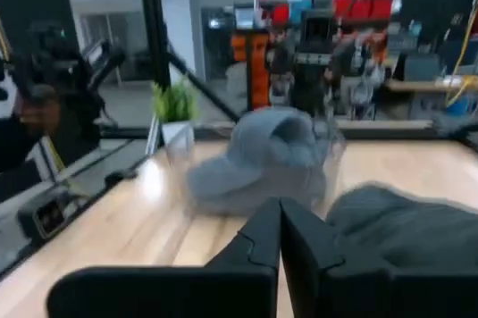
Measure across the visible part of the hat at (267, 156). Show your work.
Actual size ≈ 21.1 cm
Endpoints: (195, 167), (329, 147)
Apparent size = sqrt((329 - 195)^2 + (167 - 147)^2) = 135 px
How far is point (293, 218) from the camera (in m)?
0.082
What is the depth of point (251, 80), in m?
2.940
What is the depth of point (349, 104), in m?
2.232
